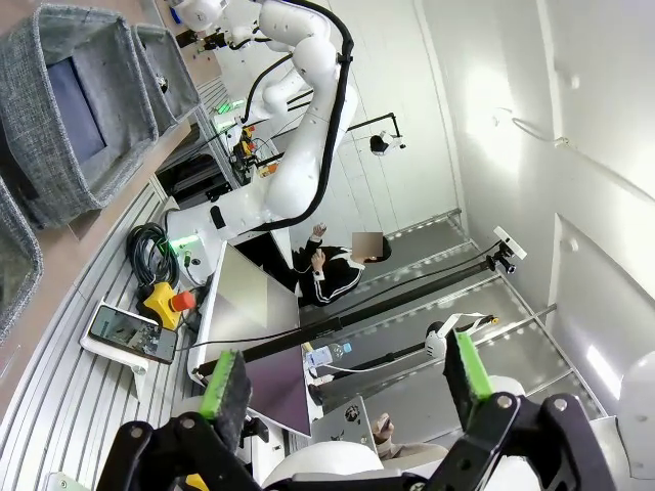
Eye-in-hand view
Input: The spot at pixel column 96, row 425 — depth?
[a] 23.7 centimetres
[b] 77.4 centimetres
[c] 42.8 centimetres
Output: c
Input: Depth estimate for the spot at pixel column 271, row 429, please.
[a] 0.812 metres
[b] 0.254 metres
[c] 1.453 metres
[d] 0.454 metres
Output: a
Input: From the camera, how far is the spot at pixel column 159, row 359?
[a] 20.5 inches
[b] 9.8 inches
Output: a
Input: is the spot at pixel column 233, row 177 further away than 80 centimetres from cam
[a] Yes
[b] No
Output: a
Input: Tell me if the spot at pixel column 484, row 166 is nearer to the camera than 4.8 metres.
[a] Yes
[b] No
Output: a
